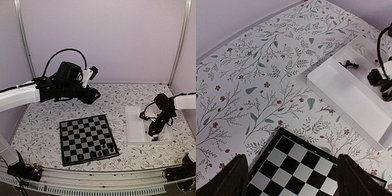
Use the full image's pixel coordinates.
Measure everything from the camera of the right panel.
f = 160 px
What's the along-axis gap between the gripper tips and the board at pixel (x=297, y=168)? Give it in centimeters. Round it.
About 12 centimeters
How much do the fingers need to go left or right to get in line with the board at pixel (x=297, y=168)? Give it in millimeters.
12 millimeters to the right
